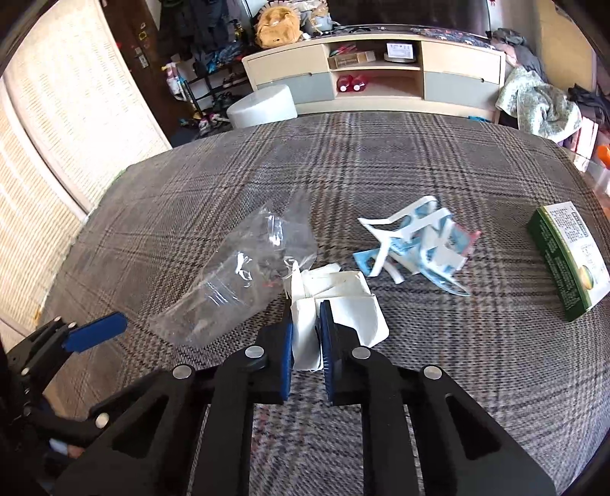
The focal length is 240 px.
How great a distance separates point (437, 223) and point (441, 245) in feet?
0.044

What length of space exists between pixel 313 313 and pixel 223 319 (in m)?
0.079

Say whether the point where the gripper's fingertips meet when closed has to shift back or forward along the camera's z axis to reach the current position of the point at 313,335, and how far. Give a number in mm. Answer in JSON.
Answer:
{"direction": "back", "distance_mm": 28}

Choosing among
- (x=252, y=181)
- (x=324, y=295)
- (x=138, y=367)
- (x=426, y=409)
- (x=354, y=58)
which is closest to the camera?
(x=426, y=409)

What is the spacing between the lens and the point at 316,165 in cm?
23.5

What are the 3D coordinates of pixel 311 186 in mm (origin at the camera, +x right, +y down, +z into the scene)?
(7, -60, 214)

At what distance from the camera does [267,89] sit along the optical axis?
41.96 inches

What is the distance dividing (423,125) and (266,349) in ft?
1.010

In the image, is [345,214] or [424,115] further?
[424,115]

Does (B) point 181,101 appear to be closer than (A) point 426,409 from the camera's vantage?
No

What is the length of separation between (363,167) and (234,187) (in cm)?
14.0

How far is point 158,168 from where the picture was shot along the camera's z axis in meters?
0.372

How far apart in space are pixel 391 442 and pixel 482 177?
0.775 feet

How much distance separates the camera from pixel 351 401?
63mm

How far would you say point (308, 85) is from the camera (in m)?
1.068

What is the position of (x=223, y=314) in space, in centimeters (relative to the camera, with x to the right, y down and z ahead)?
(-5.5, 4.4, 14.9)

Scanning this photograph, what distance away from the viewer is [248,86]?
139.1 centimetres

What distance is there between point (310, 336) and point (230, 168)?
0.248 meters

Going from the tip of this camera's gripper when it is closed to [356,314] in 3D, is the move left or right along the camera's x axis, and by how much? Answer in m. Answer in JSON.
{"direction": "right", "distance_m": 0.026}

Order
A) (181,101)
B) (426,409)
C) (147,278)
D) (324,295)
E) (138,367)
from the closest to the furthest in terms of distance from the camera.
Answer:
(426,409), (324,295), (138,367), (147,278), (181,101)

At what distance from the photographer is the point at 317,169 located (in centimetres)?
22.5

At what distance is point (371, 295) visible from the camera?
4.71 inches

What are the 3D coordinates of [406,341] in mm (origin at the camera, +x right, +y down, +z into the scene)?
(59, 52, 119)

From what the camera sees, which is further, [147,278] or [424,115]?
[424,115]

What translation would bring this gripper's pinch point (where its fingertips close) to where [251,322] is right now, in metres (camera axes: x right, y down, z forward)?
(-0.037, 0.011, 0.019)

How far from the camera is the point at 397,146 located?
0.225 m

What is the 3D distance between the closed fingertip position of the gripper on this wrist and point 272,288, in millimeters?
30
